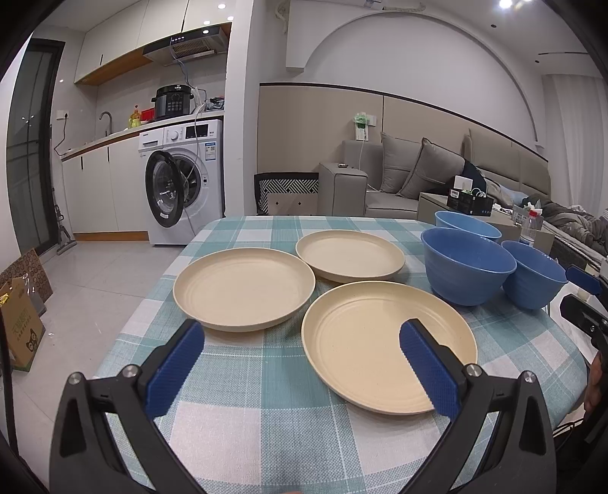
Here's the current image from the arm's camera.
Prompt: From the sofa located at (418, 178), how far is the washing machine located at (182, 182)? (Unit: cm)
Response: ~147.5 centimetres

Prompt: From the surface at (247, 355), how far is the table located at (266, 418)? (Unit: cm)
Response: ~7.7 centimetres

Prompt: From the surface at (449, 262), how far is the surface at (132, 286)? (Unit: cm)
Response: ~140.9 centimetres

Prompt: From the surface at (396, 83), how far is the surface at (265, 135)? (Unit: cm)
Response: ~128.3 centimetres

